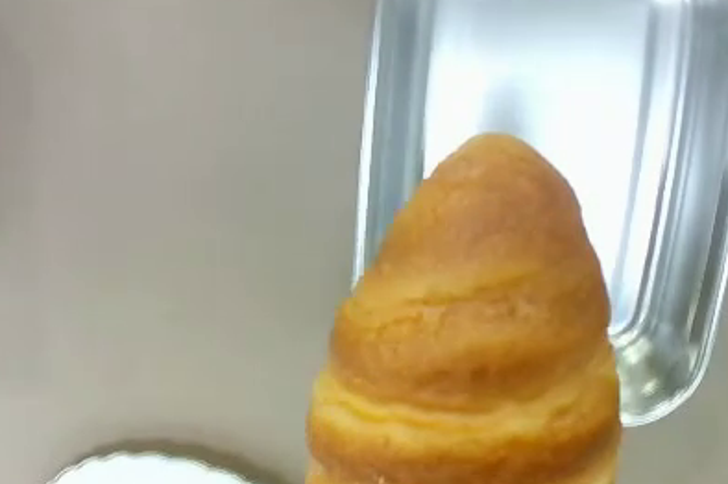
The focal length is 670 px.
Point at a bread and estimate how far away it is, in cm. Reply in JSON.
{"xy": [466, 418], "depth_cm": 10.9}
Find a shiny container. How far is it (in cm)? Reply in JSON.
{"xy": [571, 15], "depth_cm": 23.7}
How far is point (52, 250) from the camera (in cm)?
28.8
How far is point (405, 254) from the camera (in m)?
0.11
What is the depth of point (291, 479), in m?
0.32
